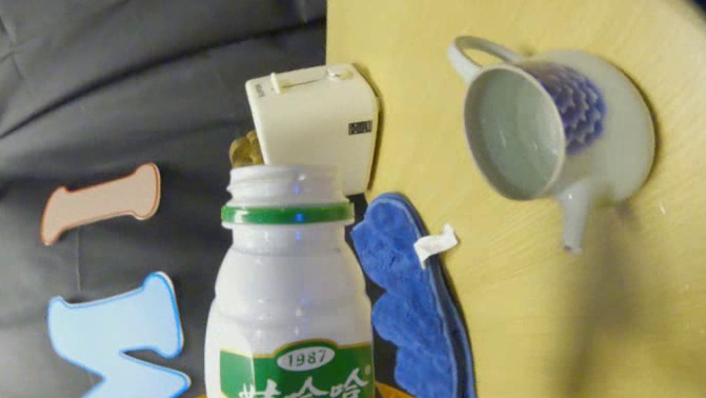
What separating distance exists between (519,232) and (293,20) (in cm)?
63.4

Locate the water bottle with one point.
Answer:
(293, 356)

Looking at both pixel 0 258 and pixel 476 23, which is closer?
pixel 476 23

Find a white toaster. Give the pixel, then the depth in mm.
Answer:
[317, 122], 400 mm

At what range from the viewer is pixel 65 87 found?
53.3 cm

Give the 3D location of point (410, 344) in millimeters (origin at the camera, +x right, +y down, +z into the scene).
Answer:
(76, 192, 364)

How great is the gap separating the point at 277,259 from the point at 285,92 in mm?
353

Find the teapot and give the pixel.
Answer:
(553, 133)

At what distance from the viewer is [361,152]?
0.464 m

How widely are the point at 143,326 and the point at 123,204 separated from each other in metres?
0.287

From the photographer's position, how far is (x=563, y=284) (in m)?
0.183

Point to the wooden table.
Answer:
(666, 335)

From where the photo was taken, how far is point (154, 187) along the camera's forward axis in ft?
1.912

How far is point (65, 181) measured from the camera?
1.924ft

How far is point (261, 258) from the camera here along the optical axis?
0.291 ft

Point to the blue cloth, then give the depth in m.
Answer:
[416, 303], 0.334 m

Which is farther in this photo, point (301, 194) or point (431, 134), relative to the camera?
point (431, 134)

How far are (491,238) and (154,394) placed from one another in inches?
21.65

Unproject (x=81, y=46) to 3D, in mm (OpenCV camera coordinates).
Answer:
(-548, -415, 482)

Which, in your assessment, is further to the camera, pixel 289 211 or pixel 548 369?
pixel 548 369

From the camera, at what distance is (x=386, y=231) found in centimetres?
40.8

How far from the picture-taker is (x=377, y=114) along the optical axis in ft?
1.376
